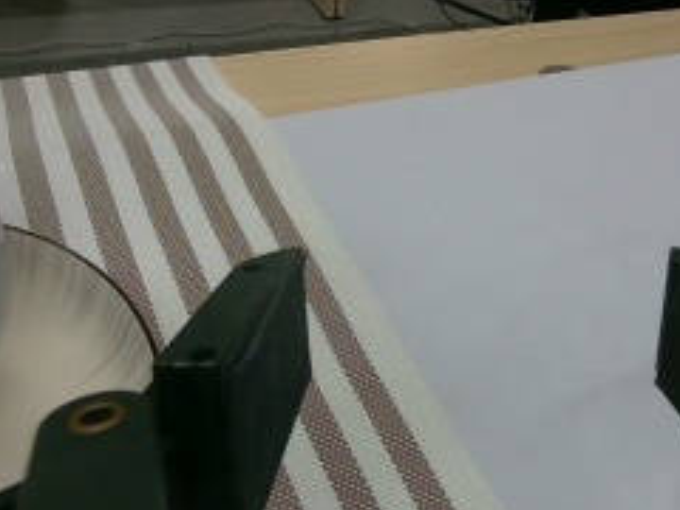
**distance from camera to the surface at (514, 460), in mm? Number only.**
219

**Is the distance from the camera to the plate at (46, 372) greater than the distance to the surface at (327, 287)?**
Nope.

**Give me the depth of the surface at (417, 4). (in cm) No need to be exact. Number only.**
190

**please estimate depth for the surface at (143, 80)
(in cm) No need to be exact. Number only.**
39

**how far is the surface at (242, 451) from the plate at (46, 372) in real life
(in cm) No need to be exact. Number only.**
18

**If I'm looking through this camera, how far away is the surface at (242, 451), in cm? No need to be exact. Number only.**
7

